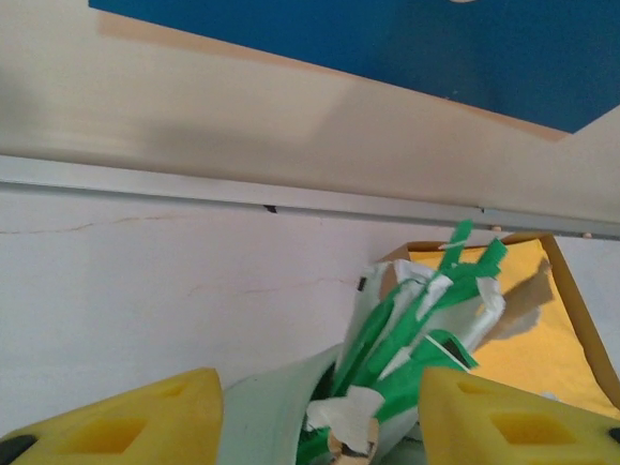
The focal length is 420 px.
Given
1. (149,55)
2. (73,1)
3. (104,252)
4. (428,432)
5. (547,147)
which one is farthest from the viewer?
(547,147)

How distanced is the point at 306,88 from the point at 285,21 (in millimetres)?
59

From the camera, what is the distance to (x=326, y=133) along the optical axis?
1.144 feet

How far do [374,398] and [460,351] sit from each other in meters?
0.029

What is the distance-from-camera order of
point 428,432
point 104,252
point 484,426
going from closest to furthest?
1. point 484,426
2. point 428,432
3. point 104,252

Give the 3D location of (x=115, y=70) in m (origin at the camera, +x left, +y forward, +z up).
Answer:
(0.120, 0.258, 0.100)

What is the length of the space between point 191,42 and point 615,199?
599mm

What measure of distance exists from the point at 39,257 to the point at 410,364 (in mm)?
261

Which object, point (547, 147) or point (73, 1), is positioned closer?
point (73, 1)

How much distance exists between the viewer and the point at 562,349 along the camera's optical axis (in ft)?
1.322

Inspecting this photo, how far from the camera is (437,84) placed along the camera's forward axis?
31.1cm

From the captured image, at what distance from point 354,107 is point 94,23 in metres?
0.180

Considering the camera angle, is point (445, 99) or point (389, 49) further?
point (445, 99)

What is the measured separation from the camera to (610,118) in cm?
38.6

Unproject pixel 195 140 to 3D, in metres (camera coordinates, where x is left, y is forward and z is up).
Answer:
(0.091, 0.333, 0.072)

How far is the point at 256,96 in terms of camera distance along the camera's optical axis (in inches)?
11.73

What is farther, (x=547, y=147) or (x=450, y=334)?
(x=547, y=147)

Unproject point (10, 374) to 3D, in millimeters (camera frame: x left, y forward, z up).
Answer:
(176, 246, -83)

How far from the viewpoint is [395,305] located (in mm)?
116

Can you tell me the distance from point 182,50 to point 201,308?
17.5cm

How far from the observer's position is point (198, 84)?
27.8 centimetres

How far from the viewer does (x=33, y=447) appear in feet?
0.202

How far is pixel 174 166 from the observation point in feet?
1.181
